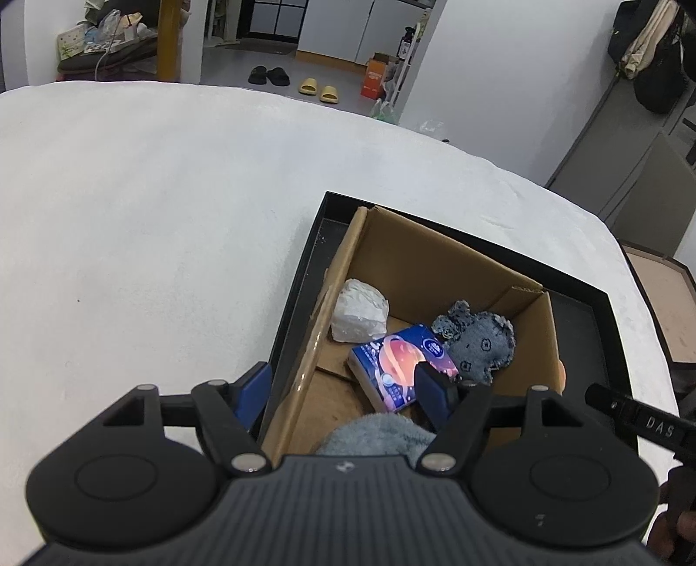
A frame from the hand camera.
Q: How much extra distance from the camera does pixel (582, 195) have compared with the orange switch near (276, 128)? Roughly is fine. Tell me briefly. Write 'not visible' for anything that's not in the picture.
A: not visible
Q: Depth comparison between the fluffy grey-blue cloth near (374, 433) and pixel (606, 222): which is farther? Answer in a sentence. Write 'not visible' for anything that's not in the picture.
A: Depth comparison of the fluffy grey-blue cloth near (374, 433) and pixel (606, 222): the farther is pixel (606, 222).
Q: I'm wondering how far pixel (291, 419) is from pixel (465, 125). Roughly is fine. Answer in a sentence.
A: A straight line from pixel (465, 125) to pixel (291, 419) would be 160 cm long.
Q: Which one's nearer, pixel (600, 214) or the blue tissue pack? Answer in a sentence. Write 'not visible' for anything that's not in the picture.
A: When pixel (600, 214) and the blue tissue pack are compared by distance to the camera, the closer is the blue tissue pack.
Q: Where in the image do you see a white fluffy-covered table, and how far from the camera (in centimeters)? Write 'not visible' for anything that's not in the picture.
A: (152, 240), 27 cm
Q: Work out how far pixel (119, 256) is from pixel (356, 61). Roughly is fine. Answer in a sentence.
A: Measured in 3D, the distance from pixel (119, 256) to pixel (356, 61) is 256 cm.
